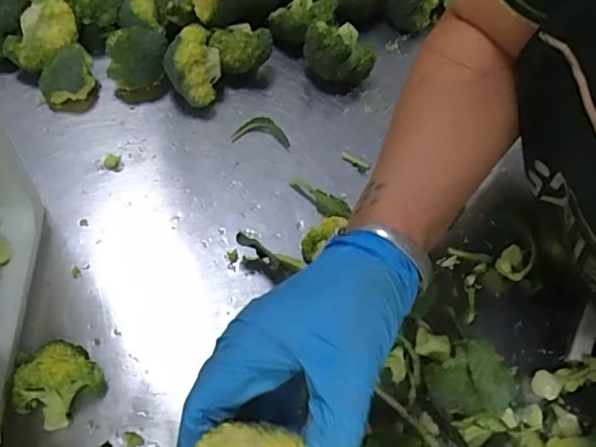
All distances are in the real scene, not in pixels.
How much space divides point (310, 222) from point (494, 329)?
0.177 m

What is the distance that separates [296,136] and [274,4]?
0.155 m

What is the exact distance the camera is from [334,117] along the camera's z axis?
55.9 cm

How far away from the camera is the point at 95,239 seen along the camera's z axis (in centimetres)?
46.4

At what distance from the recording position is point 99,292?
17.41 inches

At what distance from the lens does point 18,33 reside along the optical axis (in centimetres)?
50.7

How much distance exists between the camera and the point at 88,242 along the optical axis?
463 millimetres

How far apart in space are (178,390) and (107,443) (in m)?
0.062

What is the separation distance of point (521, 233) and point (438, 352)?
144mm

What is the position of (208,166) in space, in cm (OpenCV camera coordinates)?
(-8.4, -5.4, 51.0)

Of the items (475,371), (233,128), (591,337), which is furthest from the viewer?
(233,128)

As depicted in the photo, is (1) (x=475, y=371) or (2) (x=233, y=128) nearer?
(1) (x=475, y=371)

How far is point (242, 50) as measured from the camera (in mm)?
530

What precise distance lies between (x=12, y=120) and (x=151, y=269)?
0.652 ft

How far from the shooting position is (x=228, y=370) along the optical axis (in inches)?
9.40

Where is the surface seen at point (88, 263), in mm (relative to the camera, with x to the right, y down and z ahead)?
(-178, 34, 454)

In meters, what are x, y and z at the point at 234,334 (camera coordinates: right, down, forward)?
(-0.029, 0.050, 0.250)

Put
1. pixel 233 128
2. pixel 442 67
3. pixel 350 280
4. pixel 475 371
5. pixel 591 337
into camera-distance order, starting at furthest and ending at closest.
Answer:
pixel 233 128, pixel 591 337, pixel 475 371, pixel 442 67, pixel 350 280

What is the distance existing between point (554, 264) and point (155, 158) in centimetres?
36.7

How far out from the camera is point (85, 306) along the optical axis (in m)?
0.435

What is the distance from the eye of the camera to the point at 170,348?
428 mm

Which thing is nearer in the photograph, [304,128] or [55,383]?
[55,383]
